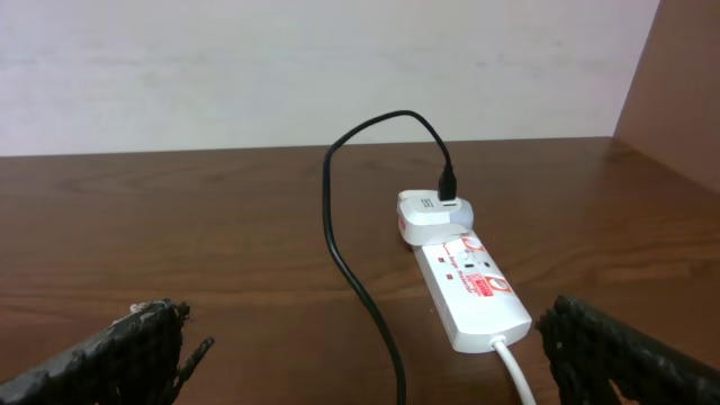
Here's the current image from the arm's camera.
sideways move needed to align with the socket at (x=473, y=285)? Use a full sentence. The side offset from the fingertips to the socket at (x=473, y=285) works out to 9.7cm right.
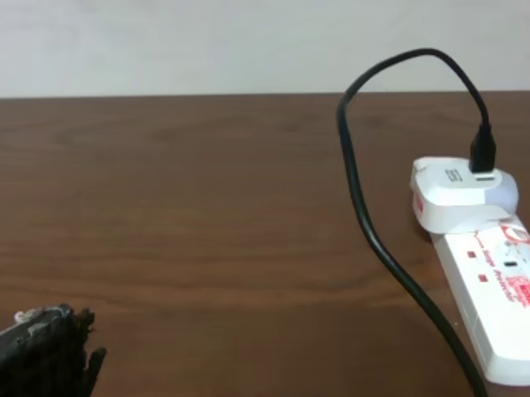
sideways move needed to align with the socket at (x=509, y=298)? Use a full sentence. The side offset from the fingertips to the socket at (x=509, y=298) works out to 11.1cm right.
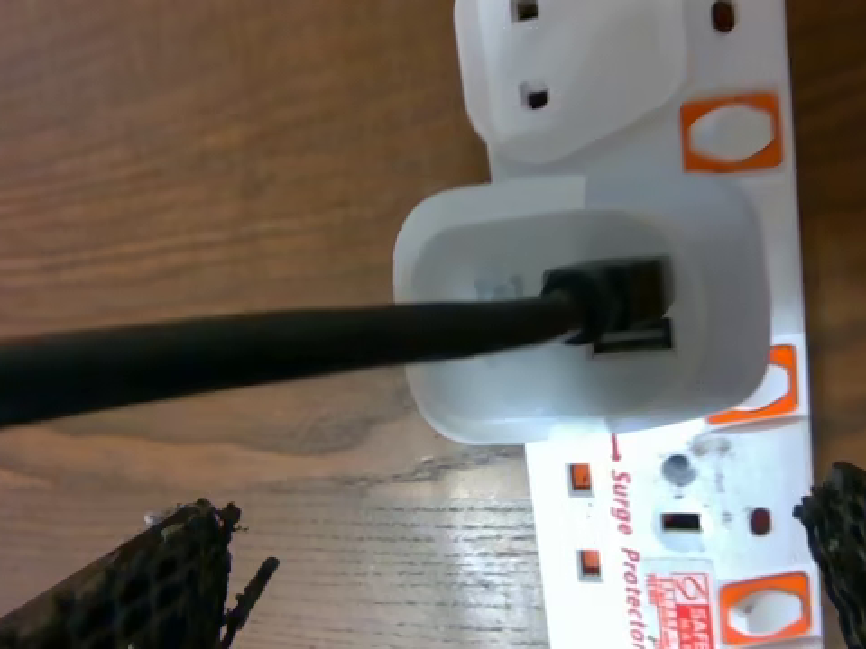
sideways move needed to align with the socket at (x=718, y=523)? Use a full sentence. The side offset from the fingertips to the socket at (x=718, y=523) works out to 5.0cm right.
